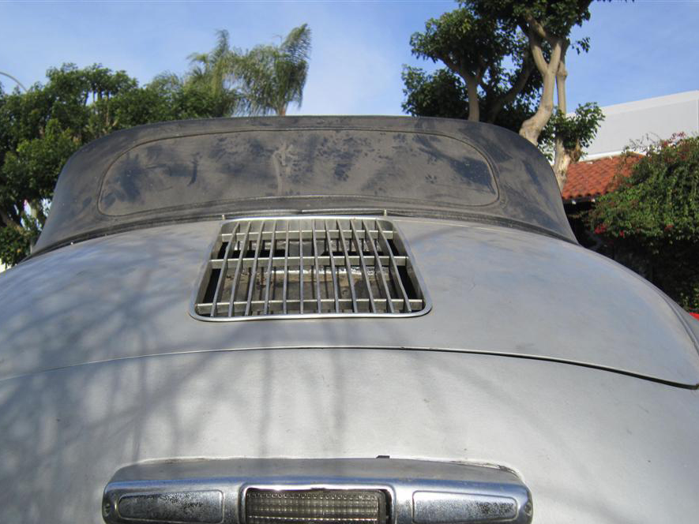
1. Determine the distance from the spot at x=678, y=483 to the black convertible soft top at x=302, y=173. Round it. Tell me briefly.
Somewhere around 1.2 metres.
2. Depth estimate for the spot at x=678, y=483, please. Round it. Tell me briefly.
Depth: 1.6 metres.
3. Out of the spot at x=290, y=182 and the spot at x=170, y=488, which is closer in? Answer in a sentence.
It's the spot at x=170, y=488.
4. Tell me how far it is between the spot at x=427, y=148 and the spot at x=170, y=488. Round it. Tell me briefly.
About 1.3 metres apart.
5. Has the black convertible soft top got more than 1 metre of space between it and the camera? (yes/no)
Yes
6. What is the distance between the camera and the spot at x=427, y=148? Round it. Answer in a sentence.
I'd estimate 2.5 metres.
